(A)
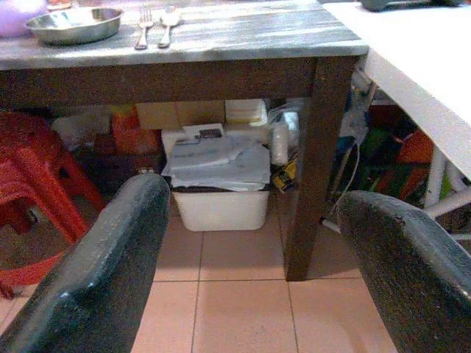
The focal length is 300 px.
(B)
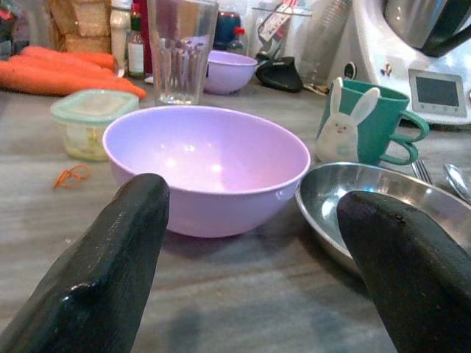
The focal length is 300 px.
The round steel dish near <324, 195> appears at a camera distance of 25.4cm.
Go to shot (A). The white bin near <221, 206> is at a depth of 98.9cm.
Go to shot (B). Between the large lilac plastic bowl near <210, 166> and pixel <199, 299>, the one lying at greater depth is the large lilac plastic bowl near <210, 166>.
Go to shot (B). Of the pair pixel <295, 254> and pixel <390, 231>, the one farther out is pixel <295, 254>.
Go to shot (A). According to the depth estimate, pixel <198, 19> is 58.5cm from the camera.
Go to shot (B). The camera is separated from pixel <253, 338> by 15.4cm.
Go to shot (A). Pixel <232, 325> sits 83.0cm from the camera.
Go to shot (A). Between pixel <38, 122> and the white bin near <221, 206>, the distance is 57.6cm.
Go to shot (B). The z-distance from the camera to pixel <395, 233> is 7.4cm.
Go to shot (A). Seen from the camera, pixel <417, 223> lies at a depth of 7.3cm.
